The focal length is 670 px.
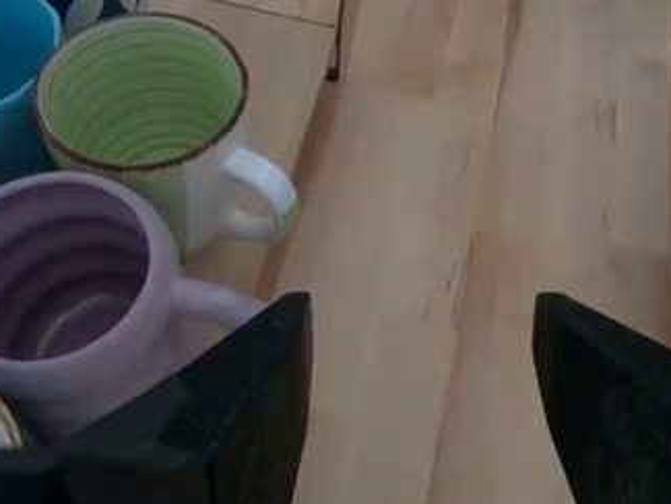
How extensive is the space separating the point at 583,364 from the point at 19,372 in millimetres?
189

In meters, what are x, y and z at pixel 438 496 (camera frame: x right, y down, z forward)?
(0.055, 0.129, 0.358)

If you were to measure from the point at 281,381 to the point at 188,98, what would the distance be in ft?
0.830

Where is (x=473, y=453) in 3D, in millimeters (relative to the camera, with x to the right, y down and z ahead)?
(76, 110, 370)

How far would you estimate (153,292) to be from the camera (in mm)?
234

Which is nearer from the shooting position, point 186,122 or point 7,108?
point 7,108

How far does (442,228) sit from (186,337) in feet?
0.723

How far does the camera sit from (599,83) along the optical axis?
0.518m

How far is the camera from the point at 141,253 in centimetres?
26.7

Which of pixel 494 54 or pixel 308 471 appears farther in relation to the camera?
pixel 494 54

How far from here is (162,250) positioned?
244 millimetres

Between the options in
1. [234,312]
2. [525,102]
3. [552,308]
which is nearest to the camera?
[552,308]

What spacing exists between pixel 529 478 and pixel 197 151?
25.0 centimetres

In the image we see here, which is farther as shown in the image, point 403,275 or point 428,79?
point 428,79

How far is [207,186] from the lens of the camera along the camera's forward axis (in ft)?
0.946

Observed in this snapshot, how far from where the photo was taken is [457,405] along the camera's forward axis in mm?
382

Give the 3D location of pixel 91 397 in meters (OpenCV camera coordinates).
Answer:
(-0.083, 0.049, 0.235)

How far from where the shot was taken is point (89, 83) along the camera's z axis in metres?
0.297

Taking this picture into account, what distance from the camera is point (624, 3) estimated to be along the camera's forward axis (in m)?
0.568

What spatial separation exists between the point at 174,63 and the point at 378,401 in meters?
0.210

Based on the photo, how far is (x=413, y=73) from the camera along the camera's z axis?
0.505 metres

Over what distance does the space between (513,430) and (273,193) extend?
0.654 feet

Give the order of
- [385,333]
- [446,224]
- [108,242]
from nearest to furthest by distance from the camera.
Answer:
[108,242], [385,333], [446,224]
